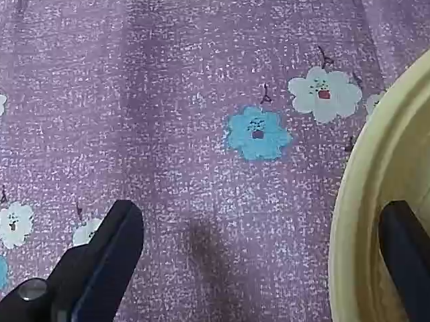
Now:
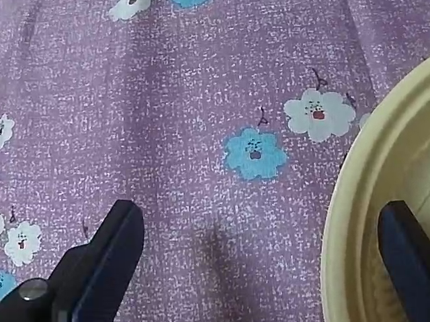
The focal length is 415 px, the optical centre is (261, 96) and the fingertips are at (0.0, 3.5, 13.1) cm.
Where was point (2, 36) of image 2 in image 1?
out of view
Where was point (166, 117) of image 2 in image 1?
[164, 93]
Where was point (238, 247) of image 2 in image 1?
[238, 231]
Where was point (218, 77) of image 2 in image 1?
[220, 52]
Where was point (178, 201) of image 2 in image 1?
[176, 181]
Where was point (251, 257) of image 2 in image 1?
[252, 242]
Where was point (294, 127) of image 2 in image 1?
[299, 106]
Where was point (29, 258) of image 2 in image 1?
[21, 240]
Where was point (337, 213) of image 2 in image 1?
[347, 200]
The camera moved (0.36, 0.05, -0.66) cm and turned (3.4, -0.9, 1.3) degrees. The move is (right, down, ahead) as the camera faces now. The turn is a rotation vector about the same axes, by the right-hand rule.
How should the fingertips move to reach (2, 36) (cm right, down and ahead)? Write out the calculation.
Match in image 1: out of view, so can't triangulate
Estimated depth: about 20.4 cm
Right of the camera: about -15.0 cm
Down from the camera: about -3.5 cm
Offset = (right, down, depth) - fingertips = (-15.0, -3.5, 20.4) - (0.0, 3.5, 13.1) = (-15.0, -7.0, 7.3) cm
Between the fingers? no
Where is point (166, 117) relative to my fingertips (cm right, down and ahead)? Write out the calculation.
Match in image 1: (164, 93)
Lens distortion: small
Corrected for the turn = (164, 93) rotated by (-3.4, 0.9, -1.3) degrees = (171, 120)
Disparity in x = 171 - 166 = 5 px, too small to triangulate
Estimated depth: about 16.8 cm
Right of the camera = (x - centre x) * depth / focal length = (166 - 261) * 16.8 / 415 = -3.8 cm
Down from the camera = (y - centre y) * depth / focal length = (117 - 96) * 16.8 / 415 = 0.9 cm
Offset = (right, down, depth) - fingertips = (-3.8, 0.9, 16.8) - (0.0, 3.5, 13.1) = (-3.8, -2.6, 3.7) cm
Between the fingers? no
